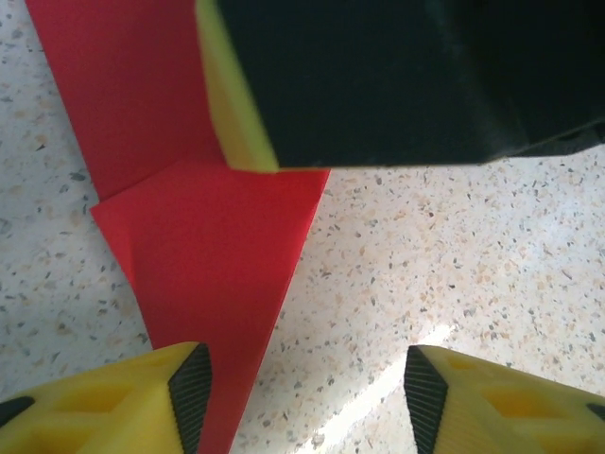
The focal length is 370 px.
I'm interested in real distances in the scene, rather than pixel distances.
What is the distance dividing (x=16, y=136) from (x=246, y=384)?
0.118 meters

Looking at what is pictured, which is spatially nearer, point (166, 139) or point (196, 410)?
point (196, 410)

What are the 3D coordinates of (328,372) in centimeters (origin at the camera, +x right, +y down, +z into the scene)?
(1.0, 5.4, 13.7)

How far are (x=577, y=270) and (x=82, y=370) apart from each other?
21.0cm

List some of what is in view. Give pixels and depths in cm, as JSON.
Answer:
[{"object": "red paper", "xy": [217, 255], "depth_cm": 13.5}, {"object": "table", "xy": [474, 264], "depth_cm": 16.0}]

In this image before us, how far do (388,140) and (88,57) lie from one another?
0.442 feet

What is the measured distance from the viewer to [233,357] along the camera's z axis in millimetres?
130

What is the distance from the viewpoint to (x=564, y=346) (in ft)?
0.535

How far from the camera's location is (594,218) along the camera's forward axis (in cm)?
18.0

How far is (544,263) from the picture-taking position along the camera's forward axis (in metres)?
0.169

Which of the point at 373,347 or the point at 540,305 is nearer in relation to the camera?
the point at 373,347

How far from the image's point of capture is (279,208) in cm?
14.3

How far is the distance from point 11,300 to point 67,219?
0.030 metres

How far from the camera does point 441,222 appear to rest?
0.160 meters

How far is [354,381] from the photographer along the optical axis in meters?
0.139

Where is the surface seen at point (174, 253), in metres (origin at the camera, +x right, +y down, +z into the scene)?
(-0.046, 0.009, 0.132)

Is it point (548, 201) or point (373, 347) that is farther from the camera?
point (548, 201)

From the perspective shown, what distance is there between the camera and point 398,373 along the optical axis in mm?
143
